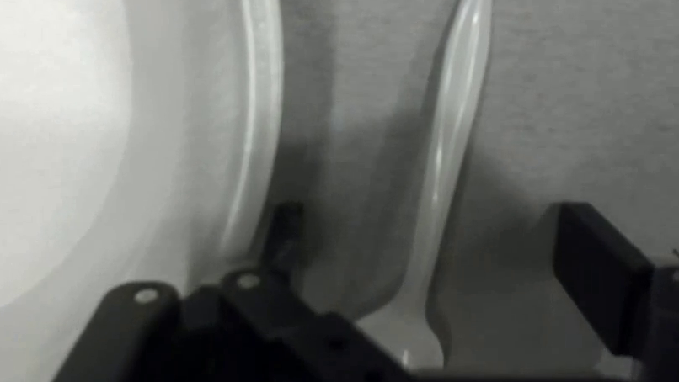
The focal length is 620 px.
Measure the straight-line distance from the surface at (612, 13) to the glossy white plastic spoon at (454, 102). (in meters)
0.042 meters

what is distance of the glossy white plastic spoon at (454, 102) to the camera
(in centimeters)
14.9 centimeters

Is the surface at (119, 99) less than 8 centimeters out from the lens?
no

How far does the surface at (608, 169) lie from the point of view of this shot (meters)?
0.160 meters

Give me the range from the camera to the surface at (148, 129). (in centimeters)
14.5 centimeters

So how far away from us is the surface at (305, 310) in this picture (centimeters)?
11.0 centimeters

